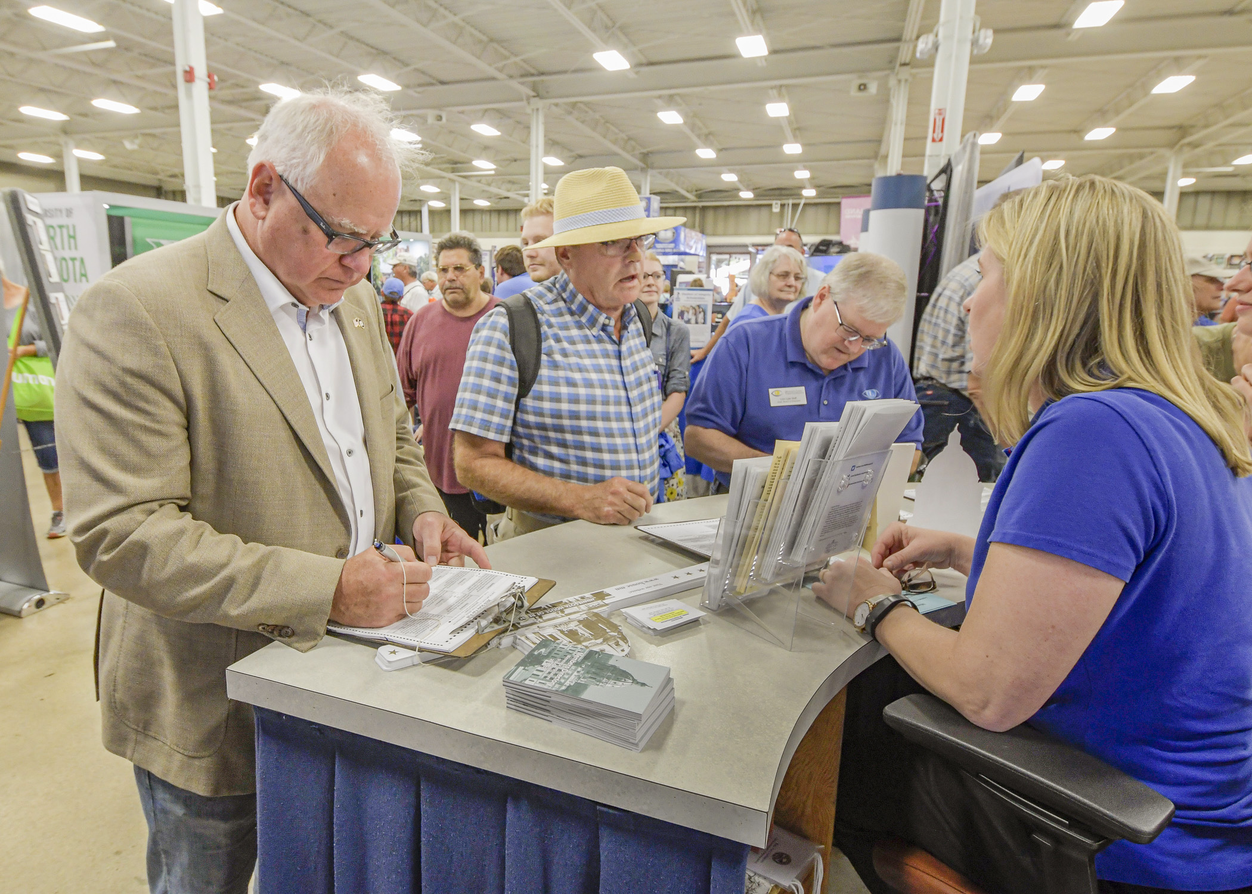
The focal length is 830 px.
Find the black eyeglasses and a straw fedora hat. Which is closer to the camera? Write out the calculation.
Black eyeglasses: at (338, 237), depth ≈ 107.8 cm
Straw fedora hat: at (598, 209), depth ≈ 159.6 cm
Depths: 107.8 < 159.6
Closer: black eyeglasses
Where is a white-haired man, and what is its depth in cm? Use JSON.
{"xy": [244, 466], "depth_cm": 103.7}
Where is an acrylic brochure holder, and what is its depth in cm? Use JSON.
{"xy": [794, 550], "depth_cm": 113.3}
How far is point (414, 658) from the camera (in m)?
0.99
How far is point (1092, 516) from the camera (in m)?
0.85
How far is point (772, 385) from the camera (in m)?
1.97
